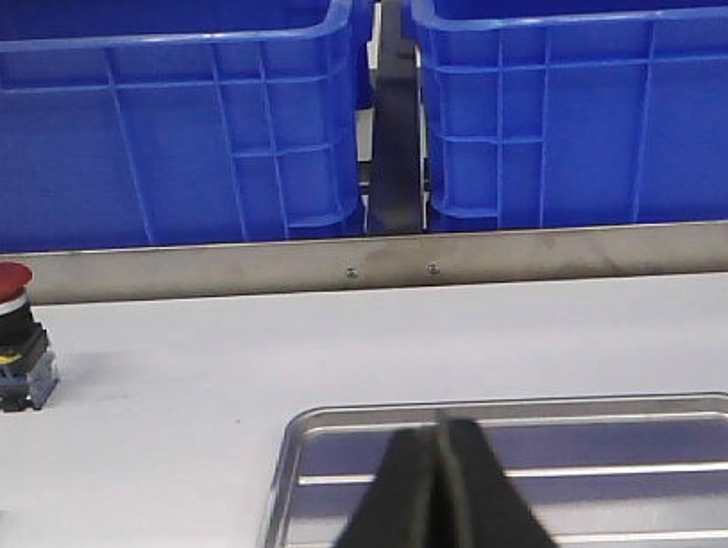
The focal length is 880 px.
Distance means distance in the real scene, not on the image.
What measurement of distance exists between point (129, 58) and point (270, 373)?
20.9 cm

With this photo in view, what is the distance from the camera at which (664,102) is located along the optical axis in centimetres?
54.4

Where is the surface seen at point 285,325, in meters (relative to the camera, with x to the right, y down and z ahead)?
(-0.050, 0.033, 0.569)

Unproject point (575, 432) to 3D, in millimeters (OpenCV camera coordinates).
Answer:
(106, 79, 438)

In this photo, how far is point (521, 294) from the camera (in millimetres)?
580

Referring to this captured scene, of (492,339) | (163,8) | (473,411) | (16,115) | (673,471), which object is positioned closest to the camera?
(673,471)

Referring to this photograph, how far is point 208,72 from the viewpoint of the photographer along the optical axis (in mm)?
545

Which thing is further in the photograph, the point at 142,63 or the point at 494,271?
the point at 494,271

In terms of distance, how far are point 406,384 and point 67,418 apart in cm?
18.5

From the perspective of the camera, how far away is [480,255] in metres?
0.602

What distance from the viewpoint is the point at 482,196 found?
591 millimetres

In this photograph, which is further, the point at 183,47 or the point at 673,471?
the point at 183,47

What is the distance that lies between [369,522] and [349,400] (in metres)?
0.400

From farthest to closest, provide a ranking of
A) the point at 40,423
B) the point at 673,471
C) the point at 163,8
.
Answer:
the point at 163,8, the point at 40,423, the point at 673,471

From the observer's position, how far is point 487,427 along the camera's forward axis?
450 mm

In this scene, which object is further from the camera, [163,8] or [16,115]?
[163,8]

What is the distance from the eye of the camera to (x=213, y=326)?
57.4 cm

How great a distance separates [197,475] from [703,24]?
38.1 centimetres

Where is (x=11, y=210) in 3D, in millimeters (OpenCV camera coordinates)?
(-235, -43, 608)

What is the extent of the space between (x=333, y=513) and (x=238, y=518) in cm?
4.4

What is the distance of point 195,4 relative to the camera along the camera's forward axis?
82.8cm

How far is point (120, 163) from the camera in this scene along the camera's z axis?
58.5cm

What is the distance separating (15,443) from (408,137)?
15.66 inches
